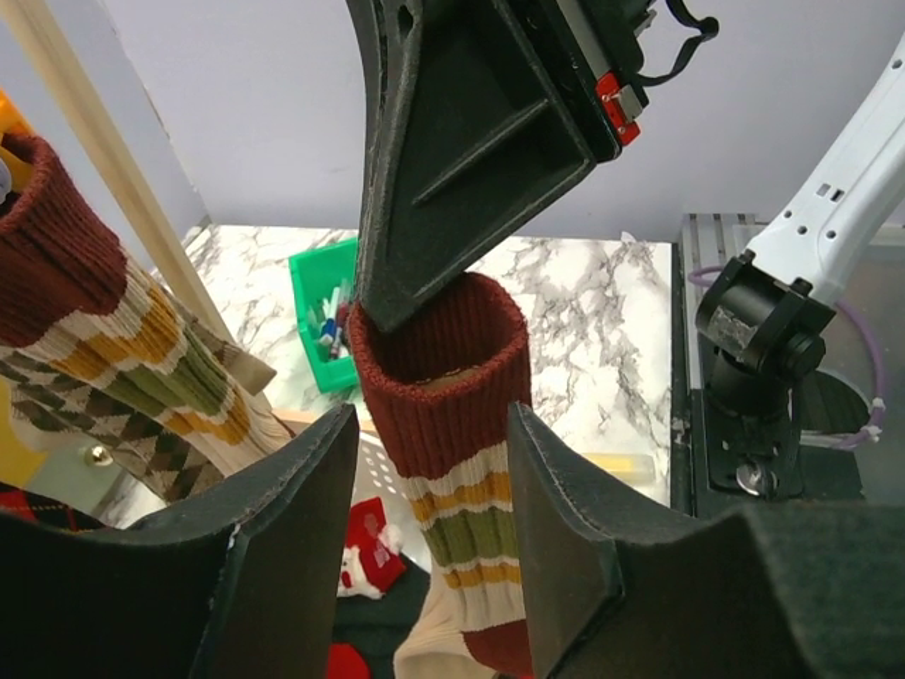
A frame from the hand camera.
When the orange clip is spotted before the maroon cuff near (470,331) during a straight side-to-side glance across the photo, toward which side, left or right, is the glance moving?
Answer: right
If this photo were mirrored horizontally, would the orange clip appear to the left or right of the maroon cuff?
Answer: right
